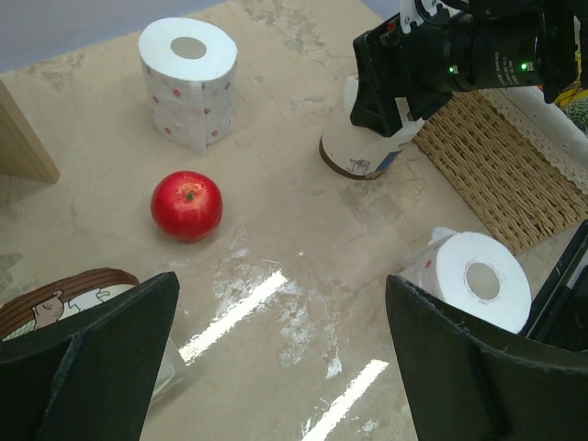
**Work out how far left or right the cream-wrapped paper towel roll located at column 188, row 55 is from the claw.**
Roughly 11.9 centimeters left.

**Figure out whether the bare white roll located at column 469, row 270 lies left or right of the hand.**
Right, that's it.

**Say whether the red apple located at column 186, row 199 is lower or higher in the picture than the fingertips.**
In the picture, the red apple located at column 186, row 199 appears higher than the fingertips.

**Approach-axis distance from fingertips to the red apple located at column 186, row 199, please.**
I'd say 18.4 centimeters.

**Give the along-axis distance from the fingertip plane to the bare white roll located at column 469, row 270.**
Looks like 12.4 centimeters.

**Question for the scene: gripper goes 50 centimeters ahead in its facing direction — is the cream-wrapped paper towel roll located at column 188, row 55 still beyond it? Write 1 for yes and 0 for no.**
0

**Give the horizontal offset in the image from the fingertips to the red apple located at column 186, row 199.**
My estimate is 10.7 centimeters left.

